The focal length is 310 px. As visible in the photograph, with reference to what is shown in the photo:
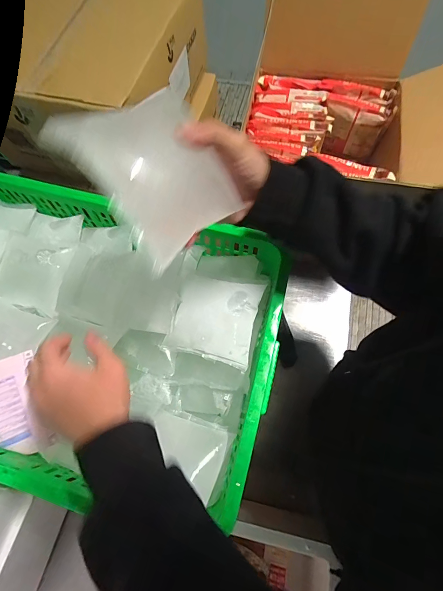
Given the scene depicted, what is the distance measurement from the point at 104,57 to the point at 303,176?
0.50 m

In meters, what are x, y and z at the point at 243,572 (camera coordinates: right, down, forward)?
(0.021, 0.266, 0.293)

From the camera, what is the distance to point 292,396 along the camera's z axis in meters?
0.70

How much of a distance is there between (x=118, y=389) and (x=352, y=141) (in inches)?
33.20

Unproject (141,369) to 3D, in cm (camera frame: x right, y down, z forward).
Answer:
(-12.6, 11.6, 48.0)

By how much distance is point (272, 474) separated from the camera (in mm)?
649

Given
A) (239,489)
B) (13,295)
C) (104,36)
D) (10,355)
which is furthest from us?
(104,36)

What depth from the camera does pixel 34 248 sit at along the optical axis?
19.72 inches

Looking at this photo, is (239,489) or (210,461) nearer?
(239,489)

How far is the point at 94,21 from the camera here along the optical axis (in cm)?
54.1

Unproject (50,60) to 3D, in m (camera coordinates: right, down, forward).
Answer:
(-0.279, -0.383, 0.498)

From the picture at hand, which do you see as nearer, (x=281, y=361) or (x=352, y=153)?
(x=281, y=361)

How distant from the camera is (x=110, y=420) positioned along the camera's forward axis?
28.6 centimetres

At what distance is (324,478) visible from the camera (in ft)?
2.08

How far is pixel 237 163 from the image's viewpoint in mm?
276

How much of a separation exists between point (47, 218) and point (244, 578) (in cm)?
58.8

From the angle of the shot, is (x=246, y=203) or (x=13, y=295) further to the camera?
(x=13, y=295)

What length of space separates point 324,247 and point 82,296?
343mm

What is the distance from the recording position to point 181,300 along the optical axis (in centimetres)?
46.5

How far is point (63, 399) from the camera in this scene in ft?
0.92

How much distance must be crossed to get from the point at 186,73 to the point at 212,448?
691mm

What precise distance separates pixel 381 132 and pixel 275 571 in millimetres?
944

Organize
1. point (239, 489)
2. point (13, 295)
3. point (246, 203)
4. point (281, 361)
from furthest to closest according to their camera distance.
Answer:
1. point (281, 361)
2. point (13, 295)
3. point (239, 489)
4. point (246, 203)
